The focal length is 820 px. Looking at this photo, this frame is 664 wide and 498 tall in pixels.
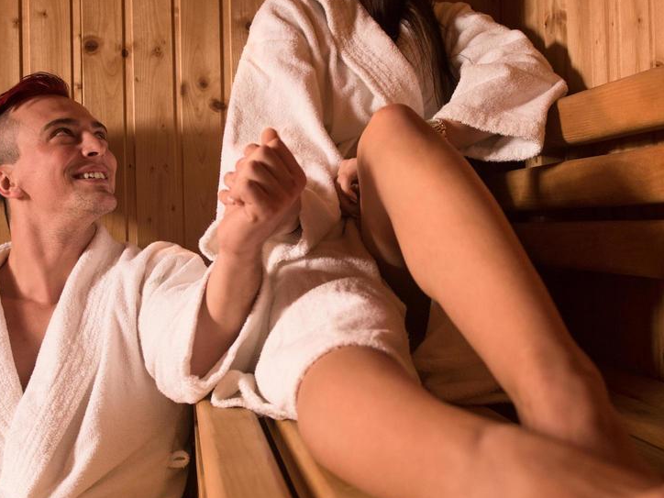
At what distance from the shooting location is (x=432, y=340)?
120 centimetres

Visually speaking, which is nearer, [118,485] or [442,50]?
[118,485]

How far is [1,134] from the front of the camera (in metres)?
1.62

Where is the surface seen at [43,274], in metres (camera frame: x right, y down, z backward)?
(-0.55, 0.05, -1.56)

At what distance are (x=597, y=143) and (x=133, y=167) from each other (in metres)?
1.00

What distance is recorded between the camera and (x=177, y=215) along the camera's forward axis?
1845mm

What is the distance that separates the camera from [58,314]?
1.42 meters

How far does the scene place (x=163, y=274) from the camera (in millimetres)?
1448

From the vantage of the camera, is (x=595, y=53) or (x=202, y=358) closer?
(x=202, y=358)

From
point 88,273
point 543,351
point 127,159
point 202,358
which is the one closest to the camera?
point 543,351

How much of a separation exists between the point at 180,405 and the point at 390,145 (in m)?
0.71

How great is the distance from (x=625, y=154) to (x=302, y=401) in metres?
0.62

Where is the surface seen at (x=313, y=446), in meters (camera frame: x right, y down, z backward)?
(-0.02, 0.20, -0.85)

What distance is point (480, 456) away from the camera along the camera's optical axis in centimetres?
64

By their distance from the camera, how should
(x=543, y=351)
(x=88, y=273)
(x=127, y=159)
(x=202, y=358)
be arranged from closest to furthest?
(x=543, y=351) < (x=202, y=358) < (x=88, y=273) < (x=127, y=159)

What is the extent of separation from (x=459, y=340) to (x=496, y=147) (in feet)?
1.43

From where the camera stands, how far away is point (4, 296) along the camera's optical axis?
5.14 ft

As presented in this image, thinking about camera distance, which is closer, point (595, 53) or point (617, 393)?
point (617, 393)

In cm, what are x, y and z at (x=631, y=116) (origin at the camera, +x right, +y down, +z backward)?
(44, -19, -120)

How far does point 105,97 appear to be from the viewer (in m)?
1.83

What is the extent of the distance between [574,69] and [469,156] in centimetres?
31

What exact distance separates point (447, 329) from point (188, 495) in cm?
79

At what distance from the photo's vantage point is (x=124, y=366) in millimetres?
1391
